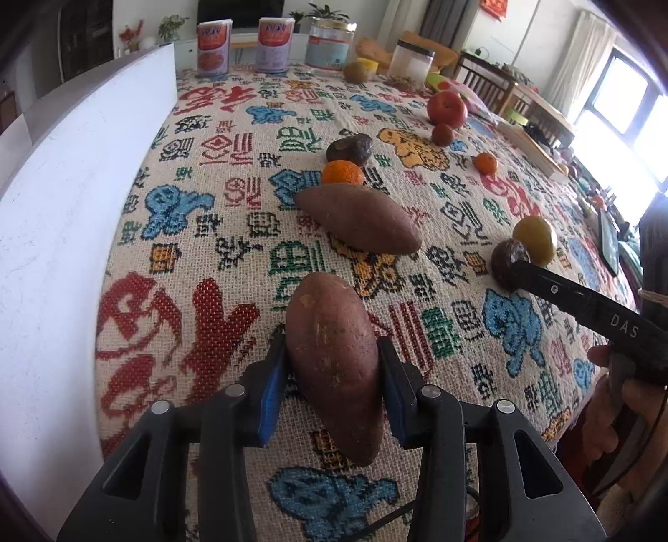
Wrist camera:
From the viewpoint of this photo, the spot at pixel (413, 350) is 139 millimeters away.
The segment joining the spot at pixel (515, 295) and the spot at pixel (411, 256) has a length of 106 millimeters.
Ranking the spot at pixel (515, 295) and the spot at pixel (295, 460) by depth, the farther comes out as the spot at pixel (515, 295).
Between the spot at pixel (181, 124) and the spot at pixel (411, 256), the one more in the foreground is the spot at pixel (411, 256).
